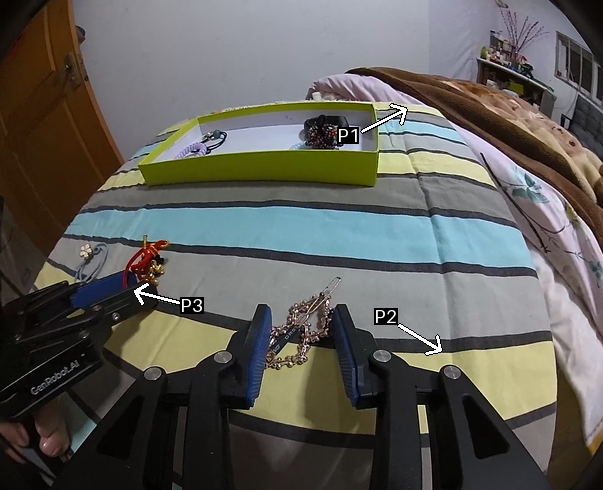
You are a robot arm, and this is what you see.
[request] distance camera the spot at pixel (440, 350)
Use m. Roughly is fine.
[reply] 0.10m
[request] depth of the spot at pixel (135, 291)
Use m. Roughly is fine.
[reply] 0.12m
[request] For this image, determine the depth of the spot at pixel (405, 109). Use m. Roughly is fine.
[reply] 0.33m
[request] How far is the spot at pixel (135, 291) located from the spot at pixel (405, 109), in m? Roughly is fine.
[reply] 0.44m
